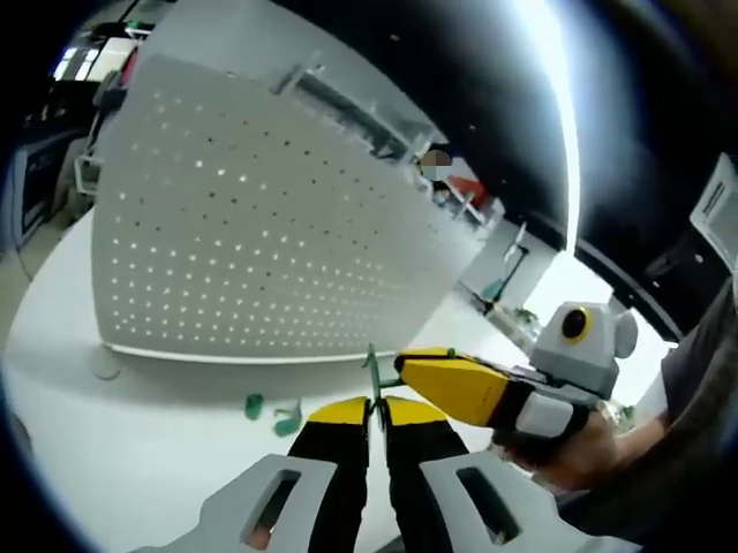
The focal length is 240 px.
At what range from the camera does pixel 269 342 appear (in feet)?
1.21

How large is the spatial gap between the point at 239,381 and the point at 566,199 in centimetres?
424.3

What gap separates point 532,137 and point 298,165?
10.426 ft

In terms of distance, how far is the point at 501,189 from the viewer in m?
4.01

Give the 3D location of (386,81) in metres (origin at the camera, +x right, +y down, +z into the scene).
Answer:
(0.179, -2.531, 2.322)

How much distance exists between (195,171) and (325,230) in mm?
181

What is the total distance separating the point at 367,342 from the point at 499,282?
2138mm

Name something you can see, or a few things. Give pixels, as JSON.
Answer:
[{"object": "bench", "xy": [140, 449]}]

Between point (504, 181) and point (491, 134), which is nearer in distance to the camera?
point (491, 134)

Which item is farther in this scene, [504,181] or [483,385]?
[504,181]

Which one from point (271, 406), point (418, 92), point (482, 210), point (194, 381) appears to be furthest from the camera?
point (482, 210)

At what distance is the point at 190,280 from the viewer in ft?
0.77

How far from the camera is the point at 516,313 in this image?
3.64m

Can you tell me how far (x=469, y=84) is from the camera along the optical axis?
1.89 meters

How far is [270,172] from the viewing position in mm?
225

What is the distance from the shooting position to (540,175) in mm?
2715

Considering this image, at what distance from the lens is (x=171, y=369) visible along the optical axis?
251 millimetres

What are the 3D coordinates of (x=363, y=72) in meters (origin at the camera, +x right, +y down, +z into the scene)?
(-0.106, -2.502, 2.123)
